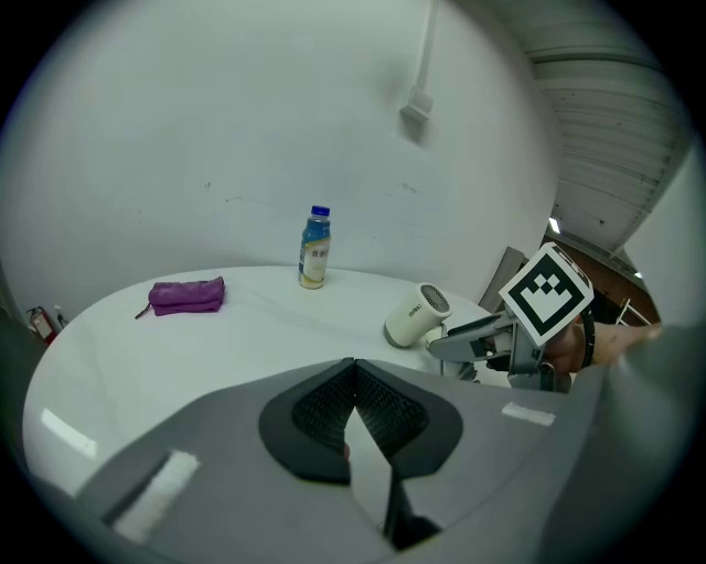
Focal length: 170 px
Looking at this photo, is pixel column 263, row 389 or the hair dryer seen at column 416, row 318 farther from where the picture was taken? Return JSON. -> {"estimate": "hair dryer seen at column 416, row 318"}
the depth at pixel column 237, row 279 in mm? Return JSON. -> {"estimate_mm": 377}
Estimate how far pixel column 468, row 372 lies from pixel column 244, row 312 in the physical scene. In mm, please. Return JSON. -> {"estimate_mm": 408}
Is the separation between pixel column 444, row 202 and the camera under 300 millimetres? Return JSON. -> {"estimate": false}
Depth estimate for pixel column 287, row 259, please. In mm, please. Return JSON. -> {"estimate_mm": 500}
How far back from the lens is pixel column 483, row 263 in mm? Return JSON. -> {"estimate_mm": 880}
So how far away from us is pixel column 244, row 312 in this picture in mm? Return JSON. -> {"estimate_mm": 293}
